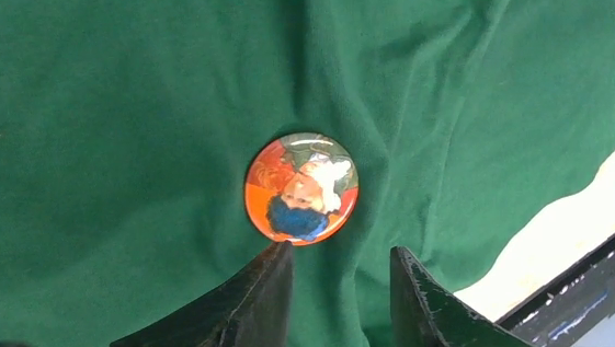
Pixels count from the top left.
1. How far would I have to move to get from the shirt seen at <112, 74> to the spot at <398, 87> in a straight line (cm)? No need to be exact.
10 centimeters
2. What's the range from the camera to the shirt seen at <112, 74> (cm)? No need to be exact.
14 centimeters
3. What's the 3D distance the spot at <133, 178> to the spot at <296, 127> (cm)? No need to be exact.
6 centimeters
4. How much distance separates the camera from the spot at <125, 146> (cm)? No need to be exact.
15 centimeters
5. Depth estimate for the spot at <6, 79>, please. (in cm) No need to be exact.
13 centimeters
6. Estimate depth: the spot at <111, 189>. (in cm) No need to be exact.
15 centimeters
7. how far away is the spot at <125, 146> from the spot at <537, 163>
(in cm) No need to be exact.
23 centimeters
